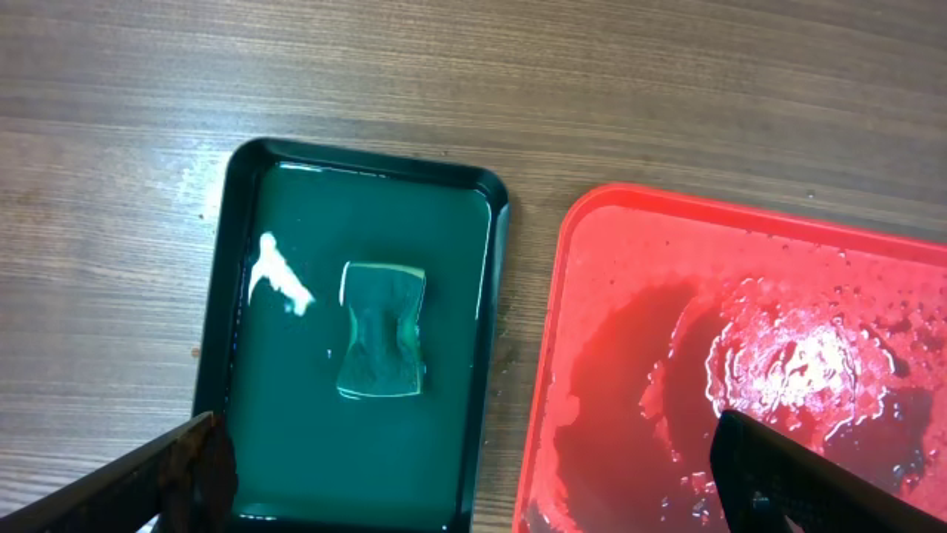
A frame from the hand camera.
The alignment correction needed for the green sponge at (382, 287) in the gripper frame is 2.5 in to the left and 3.3 in down.
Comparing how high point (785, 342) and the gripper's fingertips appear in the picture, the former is higher.
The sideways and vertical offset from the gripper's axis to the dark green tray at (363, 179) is 3.2 in to the left and 1.0 in down.
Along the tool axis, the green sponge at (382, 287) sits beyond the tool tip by 8.5 in.
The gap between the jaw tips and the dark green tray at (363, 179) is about 11.3 in.
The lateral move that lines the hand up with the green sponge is 2.5 in to the left.
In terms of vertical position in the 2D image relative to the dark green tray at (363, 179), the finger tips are further down.
